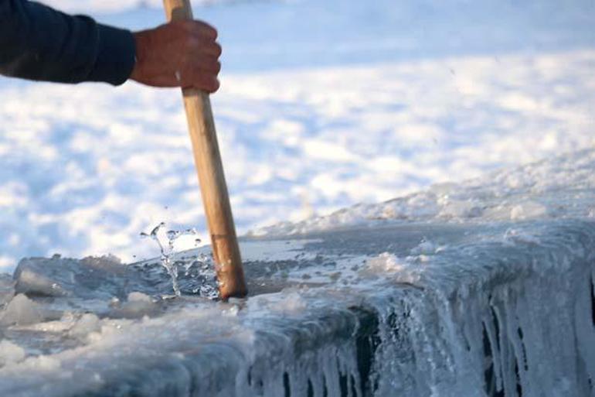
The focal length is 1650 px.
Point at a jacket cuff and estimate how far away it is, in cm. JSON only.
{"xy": [113, 56], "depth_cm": 228.4}
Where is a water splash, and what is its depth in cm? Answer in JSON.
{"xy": [171, 251], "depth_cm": 271.4}
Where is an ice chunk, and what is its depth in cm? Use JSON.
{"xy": [136, 306], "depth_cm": 225.8}
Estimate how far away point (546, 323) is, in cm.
265.0
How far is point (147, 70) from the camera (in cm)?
232.8
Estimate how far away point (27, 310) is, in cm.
225.5
